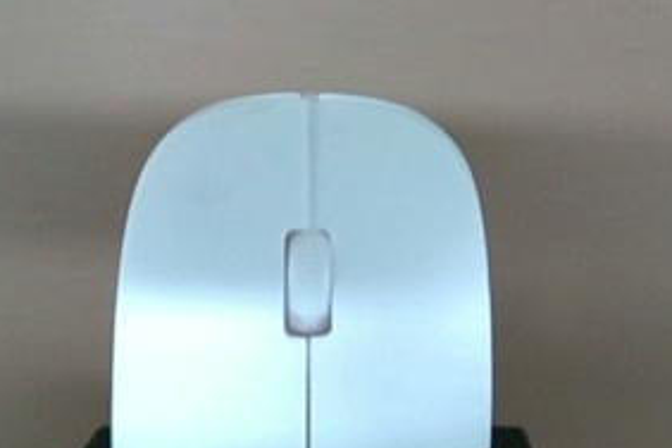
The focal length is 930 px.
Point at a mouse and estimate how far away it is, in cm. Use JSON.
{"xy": [301, 387], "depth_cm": 13.9}
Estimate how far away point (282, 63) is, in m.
0.22
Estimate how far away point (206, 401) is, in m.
0.14
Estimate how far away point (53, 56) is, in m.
0.21
